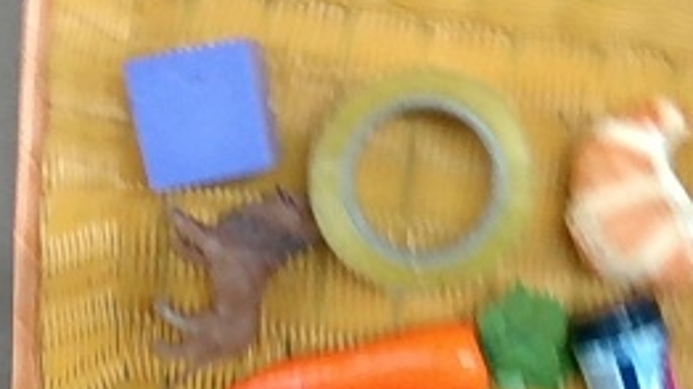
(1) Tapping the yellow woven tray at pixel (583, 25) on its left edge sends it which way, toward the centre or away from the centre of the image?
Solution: Away from the centre
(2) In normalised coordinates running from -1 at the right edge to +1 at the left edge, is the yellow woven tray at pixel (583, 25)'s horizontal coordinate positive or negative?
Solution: Negative
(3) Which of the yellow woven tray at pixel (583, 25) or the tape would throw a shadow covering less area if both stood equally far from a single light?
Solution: The tape
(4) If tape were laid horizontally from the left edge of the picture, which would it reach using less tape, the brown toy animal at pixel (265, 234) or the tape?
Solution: The brown toy animal
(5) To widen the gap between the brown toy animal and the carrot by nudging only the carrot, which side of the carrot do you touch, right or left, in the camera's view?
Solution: Left
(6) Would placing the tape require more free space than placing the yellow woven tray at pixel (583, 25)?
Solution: No
